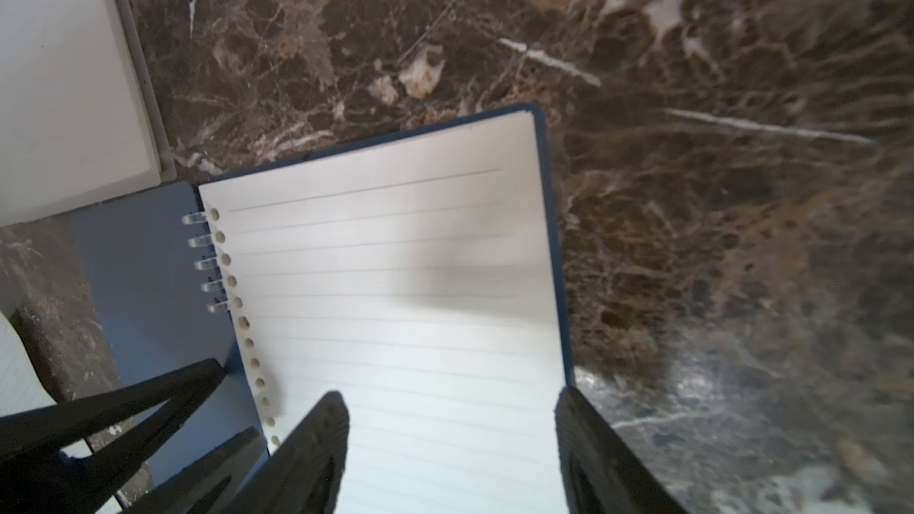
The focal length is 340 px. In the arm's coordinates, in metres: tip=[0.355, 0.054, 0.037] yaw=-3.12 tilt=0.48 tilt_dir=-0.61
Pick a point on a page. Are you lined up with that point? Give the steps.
Page: pixel (382, 248)
Where the gripper would land: (478, 360)
Gap right in the image ≈ -0.036 m
Gap up in the image ≈ 0.033 m
Image right, in the arm's axes = (cos(yaw), sin(yaw)) = (cos(-3.12), sin(-3.12)) = (-1.000, -0.022)
Image up, in the arm's axes = (-sin(yaw), cos(yaw)) = (0.022, -1.000)
Move = gap right × image right + gap up × image up = -0.036 × (-1.000, -0.022) + 0.033 × (0.022, -1.000) = (0.037, -0.032) m
Target = tip + move = (0.355, 0.054) + (0.037, -0.032) = (0.392, 0.022) m
Distance to move = √(0.037² + (-0.032)²) = 0.049 m
Lined up (within 0.02 m)? 0.049 ≥ 0.02, so no
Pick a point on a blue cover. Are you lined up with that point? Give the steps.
Blue cover: pixel (163, 330)
Where the gripper would land: (478, 360)
Gap right in the image ≈ -0.190 m
Gap up in the image ≈ -0.031 m, after correcting for the viewing angle (in raw pixels, the point is above the landing spot)
Image right, in the arm's axes = (cos(yaw), sin(yaw)) = (cos(-3.12), sin(-3.12)) = (-1.000, -0.022)
Image up, in the arm's axes = (-sin(yaw), cos(yaw)) = (0.022, -1.000)
Move = gap right × image right + gap up × image up = -0.190 × (-1.000, -0.022) + (-0.031) × (0.022, -1.000) = (0.189, 0.035) m
Target = tip + move = (0.355, 0.054) + (0.189, 0.035) = (0.544, 0.089) m
Distance to move = √(0.189² + 0.035²) = 0.192 m
Lined up (within 0.02 m)? 0.192 ≥ 0.02, so no
